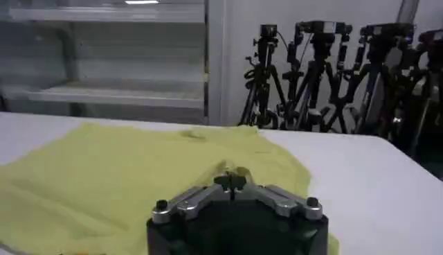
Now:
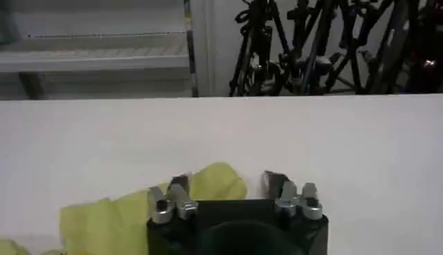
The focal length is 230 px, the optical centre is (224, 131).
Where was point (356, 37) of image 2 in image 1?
[342, 96]
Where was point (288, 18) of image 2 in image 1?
[283, 78]
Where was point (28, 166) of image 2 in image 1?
[102, 151]
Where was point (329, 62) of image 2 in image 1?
[319, 113]
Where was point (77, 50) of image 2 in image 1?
[119, 89]
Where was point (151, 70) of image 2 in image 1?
[172, 109]
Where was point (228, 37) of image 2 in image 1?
[238, 88]
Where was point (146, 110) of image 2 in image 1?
[170, 130]
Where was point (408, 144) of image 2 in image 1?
[328, 159]
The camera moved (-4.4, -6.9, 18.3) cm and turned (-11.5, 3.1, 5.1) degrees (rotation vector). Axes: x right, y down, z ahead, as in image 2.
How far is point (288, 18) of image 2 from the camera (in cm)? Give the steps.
Match in image 1: (283, 78)
Lens distortion: small
Corrected for the turn = (283, 78) rotated by (11.5, -3.1, -5.1) degrees = (266, 22)
Parallax in x = 266 - 288 = -22 px
Pixels from centre = 266 - 224 = 42 px
Depth = (focal length * move right - pixels from centre * move ahead) / parallax = (230 * (-4.4) - 42 * 18.3) / (-22) = (-1012 - 768.6) / (-22) = -1780.6 / (-22) = 80.9 cm
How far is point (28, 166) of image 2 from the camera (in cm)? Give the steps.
Match in image 1: (102, 151)
Lens distortion: small
Corrected for the turn = (102, 151) rotated by (11.5, -3.1, -5.1) degrees = (86, 116)
Parallax in x = 86 - 28 = 58 px
Pixels from centre = 86 - 224 = -138 px
Depth = (focal length * move right - pixels from centre * move ahead) / parallax = (230 * (-4.4) - (-138) * 18.3) / 58 = (-1012 - (-2525.4)) / 58 = 1513.4 / 58 = 26.1 cm
